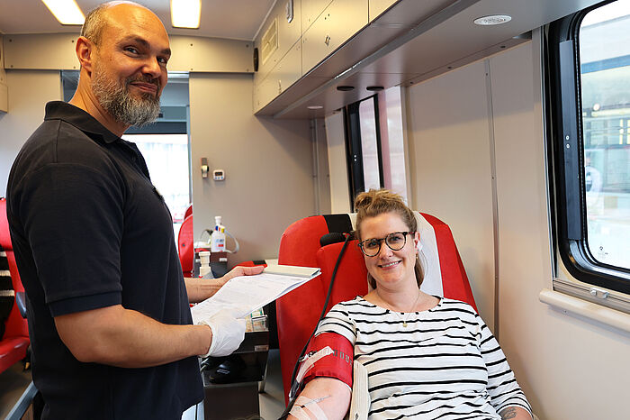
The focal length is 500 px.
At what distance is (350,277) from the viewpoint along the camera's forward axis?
232 cm

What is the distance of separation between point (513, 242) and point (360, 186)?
5.99ft

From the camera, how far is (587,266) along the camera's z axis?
2.00 m

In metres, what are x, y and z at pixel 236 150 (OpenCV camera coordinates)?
(-0.73, -0.55, 4.61)

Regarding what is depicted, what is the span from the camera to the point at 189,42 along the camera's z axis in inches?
174

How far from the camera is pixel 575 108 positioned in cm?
201

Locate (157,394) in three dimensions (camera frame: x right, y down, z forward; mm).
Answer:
(-375, 437, 1185)

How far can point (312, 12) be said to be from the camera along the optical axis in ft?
8.84

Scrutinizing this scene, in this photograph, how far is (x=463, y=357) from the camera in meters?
1.90

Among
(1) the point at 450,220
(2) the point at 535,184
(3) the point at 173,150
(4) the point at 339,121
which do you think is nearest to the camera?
(2) the point at 535,184

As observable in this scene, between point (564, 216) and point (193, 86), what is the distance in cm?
341

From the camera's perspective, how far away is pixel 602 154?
1919 mm

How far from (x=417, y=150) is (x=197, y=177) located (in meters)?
2.18

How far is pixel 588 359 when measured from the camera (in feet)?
6.51

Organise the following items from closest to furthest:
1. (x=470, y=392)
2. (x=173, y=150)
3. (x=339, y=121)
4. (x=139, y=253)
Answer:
(x=139, y=253) → (x=470, y=392) → (x=339, y=121) → (x=173, y=150)

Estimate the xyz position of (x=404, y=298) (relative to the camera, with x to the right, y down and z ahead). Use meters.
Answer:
(0.37, 0.37, 2.07)

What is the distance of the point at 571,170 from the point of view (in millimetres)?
2039

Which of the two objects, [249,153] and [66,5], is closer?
[66,5]

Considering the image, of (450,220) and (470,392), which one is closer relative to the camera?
(470,392)

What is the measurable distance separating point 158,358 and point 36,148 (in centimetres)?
50

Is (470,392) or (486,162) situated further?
(486,162)

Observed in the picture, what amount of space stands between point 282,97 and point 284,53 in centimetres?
37

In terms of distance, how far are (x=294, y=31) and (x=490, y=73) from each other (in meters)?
1.26
